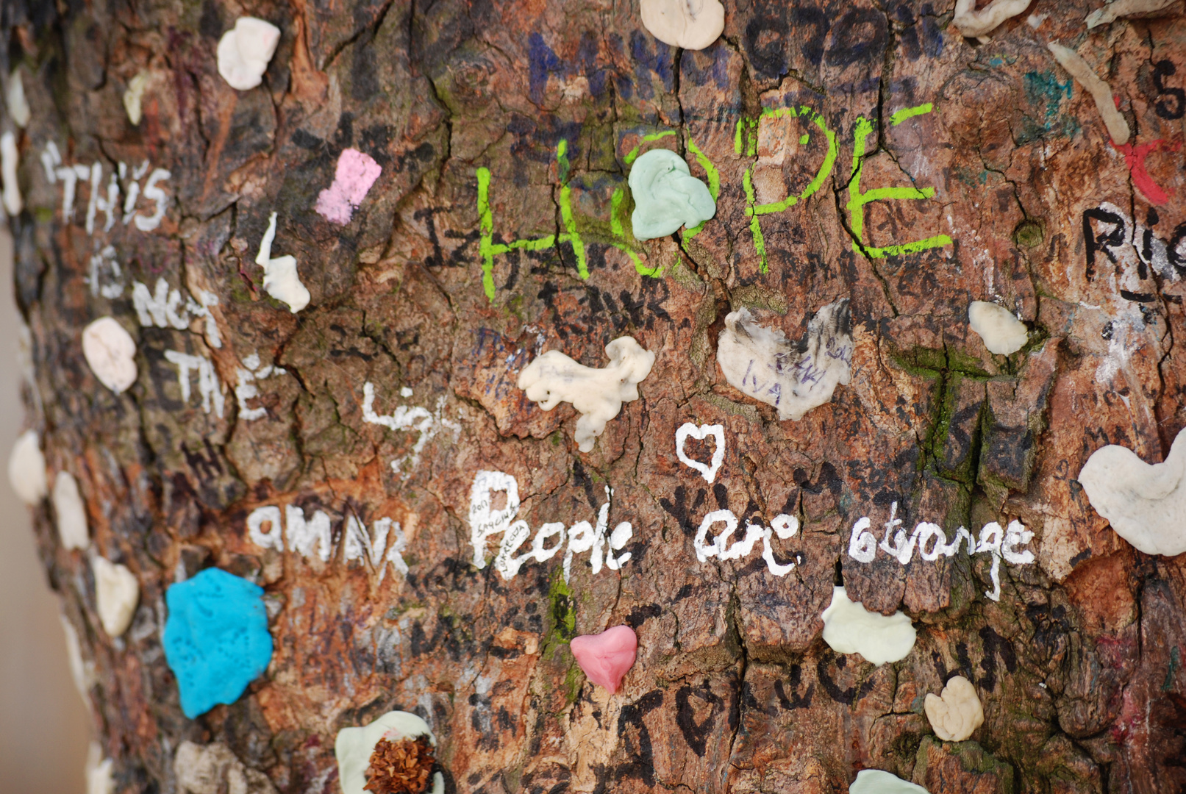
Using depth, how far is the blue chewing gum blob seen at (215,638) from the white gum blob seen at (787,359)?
Around 175 millimetres, point to point.
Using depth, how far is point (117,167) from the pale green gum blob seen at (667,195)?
Around 153 millimetres, point to point.
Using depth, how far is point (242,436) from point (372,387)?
Around 39 millimetres, point to point.
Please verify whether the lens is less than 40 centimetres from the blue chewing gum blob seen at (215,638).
Yes
